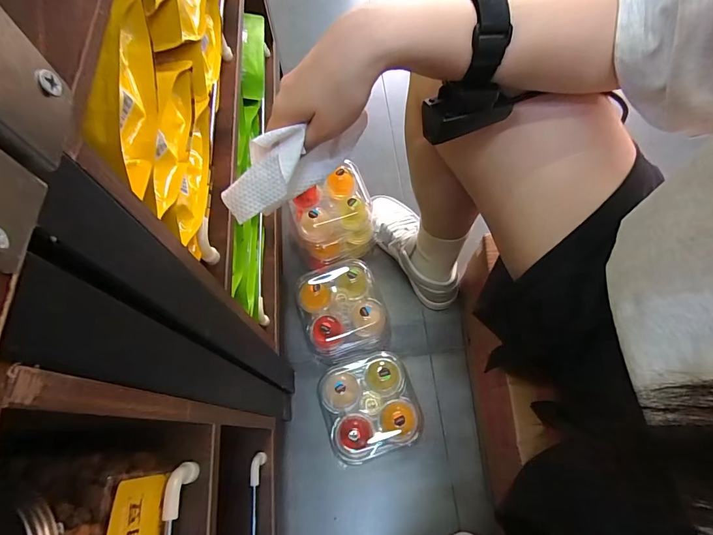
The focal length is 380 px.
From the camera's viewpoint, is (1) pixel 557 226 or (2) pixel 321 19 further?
(2) pixel 321 19

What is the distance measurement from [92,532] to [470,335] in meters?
0.538

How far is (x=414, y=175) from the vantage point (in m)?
0.458

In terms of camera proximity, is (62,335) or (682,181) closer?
(682,181)

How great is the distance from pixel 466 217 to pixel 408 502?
0.433 meters

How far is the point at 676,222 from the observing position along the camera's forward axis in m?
0.250

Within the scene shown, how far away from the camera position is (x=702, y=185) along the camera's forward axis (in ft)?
0.764

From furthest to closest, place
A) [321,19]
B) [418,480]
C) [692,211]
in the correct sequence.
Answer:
[321,19] > [418,480] > [692,211]

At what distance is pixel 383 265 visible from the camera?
72.7cm

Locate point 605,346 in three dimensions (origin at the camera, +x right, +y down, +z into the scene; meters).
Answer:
(0.235, 0.074, 0.362)

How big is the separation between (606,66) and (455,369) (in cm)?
50.0

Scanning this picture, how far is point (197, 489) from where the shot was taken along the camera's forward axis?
11.66 inches

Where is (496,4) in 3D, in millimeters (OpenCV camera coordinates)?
(94, -175, 255)

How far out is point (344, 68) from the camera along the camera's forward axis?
25.5cm

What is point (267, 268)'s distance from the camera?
1.920 feet

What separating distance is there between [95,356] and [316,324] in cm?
31.8

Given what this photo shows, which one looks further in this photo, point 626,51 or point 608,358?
point 608,358

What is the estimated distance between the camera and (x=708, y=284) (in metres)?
0.241

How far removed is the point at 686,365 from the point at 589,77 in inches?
8.58

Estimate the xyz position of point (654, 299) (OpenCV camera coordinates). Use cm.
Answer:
(21.1, 2.3, 27.1)

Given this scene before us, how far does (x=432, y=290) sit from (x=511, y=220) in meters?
0.271

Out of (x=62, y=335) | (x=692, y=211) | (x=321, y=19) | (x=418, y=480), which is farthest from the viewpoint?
(x=321, y=19)

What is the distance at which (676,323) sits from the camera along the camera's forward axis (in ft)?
0.855
